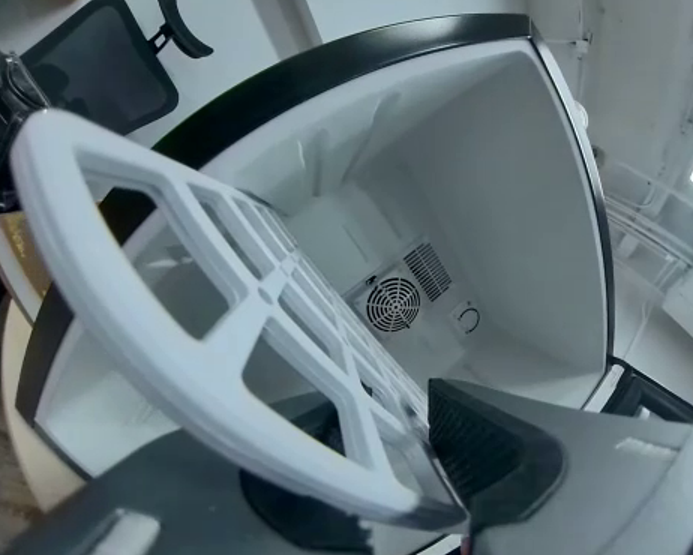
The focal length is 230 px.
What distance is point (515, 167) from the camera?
0.145 metres

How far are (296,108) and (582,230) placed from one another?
0.215 metres

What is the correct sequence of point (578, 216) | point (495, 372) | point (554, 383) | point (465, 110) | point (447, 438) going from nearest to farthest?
point (447, 438) → point (578, 216) → point (465, 110) → point (554, 383) → point (495, 372)

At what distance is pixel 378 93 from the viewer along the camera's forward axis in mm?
78

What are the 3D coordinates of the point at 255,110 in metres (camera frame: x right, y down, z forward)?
(-0.035, -0.059, 0.070)

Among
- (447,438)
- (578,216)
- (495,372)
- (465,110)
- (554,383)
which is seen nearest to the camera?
(447,438)

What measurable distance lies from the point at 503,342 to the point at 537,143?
1.045 ft

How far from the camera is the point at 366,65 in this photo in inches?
2.78

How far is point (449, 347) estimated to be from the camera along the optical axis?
349 millimetres

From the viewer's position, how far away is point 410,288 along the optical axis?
12.34 inches

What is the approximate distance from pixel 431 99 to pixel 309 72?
0.091 metres

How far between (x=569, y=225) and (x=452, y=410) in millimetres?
181

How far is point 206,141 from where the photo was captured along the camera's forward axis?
0.230 ft

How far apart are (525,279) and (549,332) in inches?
3.58

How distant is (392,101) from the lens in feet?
0.306

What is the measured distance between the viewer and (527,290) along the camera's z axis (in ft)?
0.725

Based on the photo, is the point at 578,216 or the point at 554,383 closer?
the point at 578,216

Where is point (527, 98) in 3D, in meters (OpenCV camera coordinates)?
(0.117, -0.127, 0.099)

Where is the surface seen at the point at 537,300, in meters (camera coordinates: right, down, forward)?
(0.230, 0.030, 0.213)

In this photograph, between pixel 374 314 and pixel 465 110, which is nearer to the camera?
pixel 465 110

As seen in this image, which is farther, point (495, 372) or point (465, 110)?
point (495, 372)

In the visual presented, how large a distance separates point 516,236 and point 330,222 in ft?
0.709

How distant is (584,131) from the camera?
89 mm
